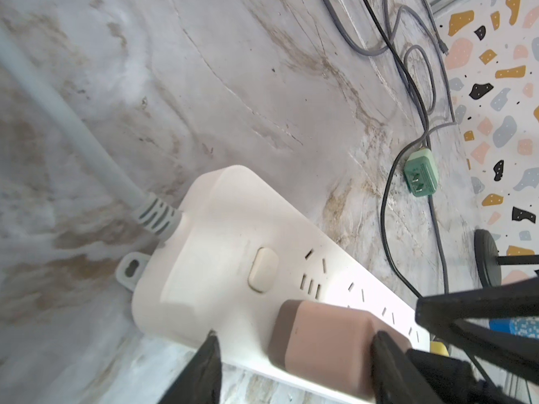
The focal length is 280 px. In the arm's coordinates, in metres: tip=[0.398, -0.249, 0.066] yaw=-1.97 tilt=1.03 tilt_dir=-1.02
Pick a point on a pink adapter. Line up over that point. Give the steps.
Pink adapter: at (327, 346)
Going straight down, the gripper lands at: (249, 338)
Error right in the image ≈ 0.013 m
Error up in the image ≈ -0.001 m
Image right, in the arm's axes = (cos(yaw), sin(yaw)) = (cos(-1.97), sin(-1.97)) = (-0.389, -0.921)
Image up, in the arm's axes = (-sin(yaw), cos(yaw)) = (0.921, -0.389)
Move = error right · image right + error up · image up = 0.013 · (-0.389, -0.921) + (-0.001) · (0.921, -0.389) = (-0.006, -0.012) m
New position = tip + move = (0.398, -0.249) + (-0.006, -0.012) = (0.392, -0.261) m
Distance to move = √((-0.006)² + (-0.012)²) = 0.013 m
Lined up already (within 0.02 m)? 0.013 < 0.02, so yes
